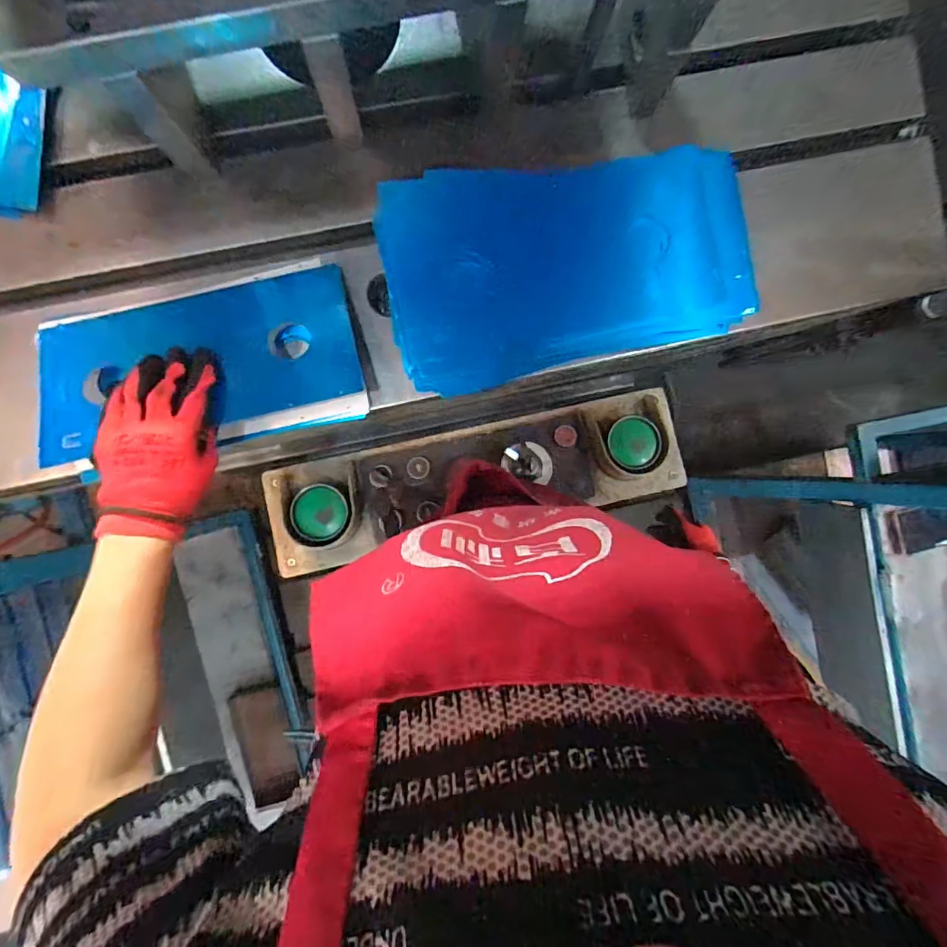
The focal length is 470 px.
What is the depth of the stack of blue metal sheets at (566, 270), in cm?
46.5
